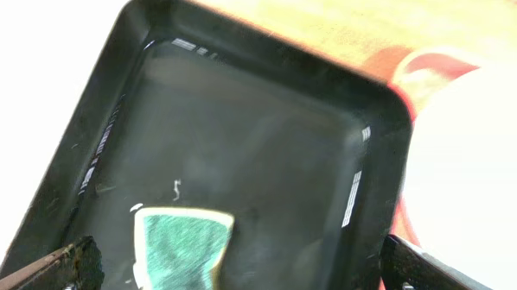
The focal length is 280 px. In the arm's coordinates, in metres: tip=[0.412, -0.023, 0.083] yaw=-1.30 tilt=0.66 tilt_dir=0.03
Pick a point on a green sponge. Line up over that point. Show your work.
Green sponge: at (181, 234)
Where the gripper would land: (217, 232)
Gap right in the image ~ -0.020 m
Gap up in the image ~ -0.001 m
Image right, in the arm's axes = (cos(yaw), sin(yaw)) = (cos(-1.30), sin(-1.30)) = (0.267, -0.964)
Image up, in the arm's axes = (-sin(yaw), cos(yaw)) = (0.964, 0.267)
Move = gap right * image right + gap up * image up = -0.020 * (0.267, -0.964) + (-0.001) * (0.964, 0.267) = (-0.006, 0.019) m
Target = tip + move = (0.412, -0.023) + (-0.006, 0.019) = (0.406, -0.004) m
Length of the move = sqrt((-0.006)**2 + 0.019**2) = 0.01992 m
Lined up before the move (within 0.02 m)? 0.01992 < 0.02, so yes
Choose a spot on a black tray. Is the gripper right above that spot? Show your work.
Black tray: at (216, 110)
Where the gripper would land: (217, 232)
Gap right in the image ~ -0.001 m
Gap up in the image ~ 0.080 m
Image right, in the arm's axes = (cos(yaw), sin(yaw)) = (cos(-1.30), sin(-1.30)) = (0.267, -0.964)
Image up, in the arm's axes = (-sin(yaw), cos(yaw)) = (0.964, 0.267)
Move = gap right * image right + gap up * image up = -0.001 * (0.267, -0.964) + 0.080 * (0.964, 0.267) = (0.077, 0.022) m
Target = tip + move = (0.412, -0.023) + (0.077, 0.022) = (0.489, -0.001) m
Length of the move = sqrt(0.077**2 + 0.022**2) = 0.080 m
Lined up (within 0.02 m)? 0.080 >= 0.02, so no
